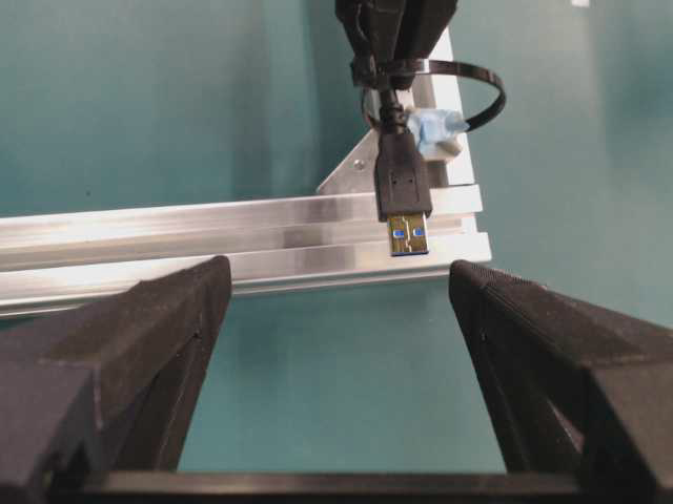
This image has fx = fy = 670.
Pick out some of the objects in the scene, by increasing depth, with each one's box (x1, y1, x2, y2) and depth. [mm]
black cable tie: [378, 59, 507, 131], 190 mm
black USB connector: [374, 90, 432, 256], 206 mm
light blue plastic piece: [408, 109, 469, 153], 243 mm

